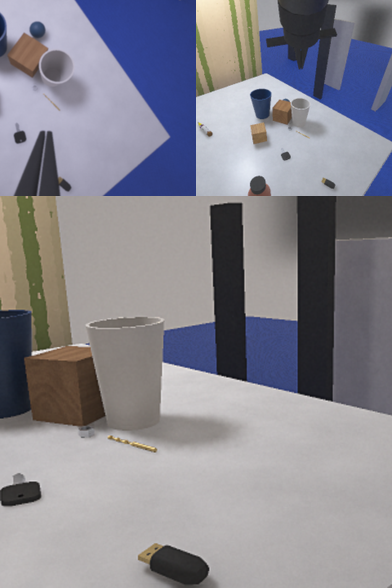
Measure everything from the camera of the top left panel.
1. Which is the far one, pixel (101, 0) or the cup at pixel (56, 67)?
A. the cup at pixel (56, 67)
B. pixel (101, 0)
B. pixel (101, 0)
2. How far is pixel (62, 113) from where the picture was taken?
A. 42.9 centimeters
B. 79.9 centimeters
A. 42.9 centimeters
3. I'd like the distance from the camera to the key at pixel (19, 135).
A. 38.3 centimeters
B. 18.9 centimeters
C. 9.3 centimeters
D. 77.6 centimeters
A. 38.3 centimeters
4. Distance of the plug at pixel (64, 184) from the lens?
A. 21.5 centimeters
B. 40.2 centimeters
B. 40.2 centimeters
5. If I'm looking through this camera, how far away is pixel (0, 110)?
A. 37.6 centimeters
B. 25.3 centimeters
A. 37.6 centimeters
6. Depth estimate for pixel (86, 148), please.
A. 6.6 centimeters
B. 12.4 centimeters
C. 23.4 centimeters
D. 44.1 centimeters
D. 44.1 centimeters
